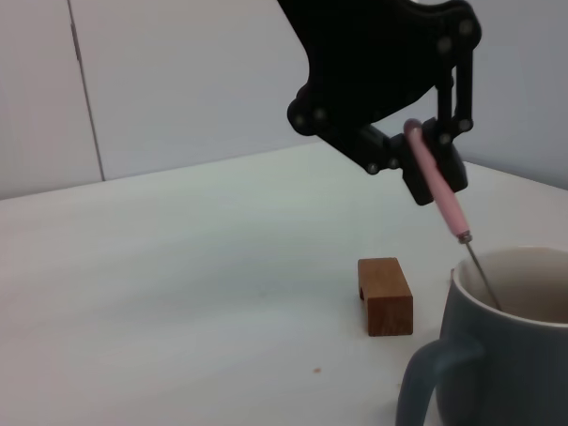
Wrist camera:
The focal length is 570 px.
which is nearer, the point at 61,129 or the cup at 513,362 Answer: cup at 513,362
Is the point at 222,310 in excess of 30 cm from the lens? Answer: Yes.
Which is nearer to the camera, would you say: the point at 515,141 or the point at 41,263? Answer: point at 41,263
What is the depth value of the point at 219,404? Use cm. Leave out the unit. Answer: 32.2
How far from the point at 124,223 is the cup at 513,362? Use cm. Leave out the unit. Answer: 46.6
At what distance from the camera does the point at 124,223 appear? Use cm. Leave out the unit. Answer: 61.1
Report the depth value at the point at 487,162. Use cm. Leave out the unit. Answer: 71.8
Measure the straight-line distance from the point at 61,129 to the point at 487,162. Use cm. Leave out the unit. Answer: 53.8
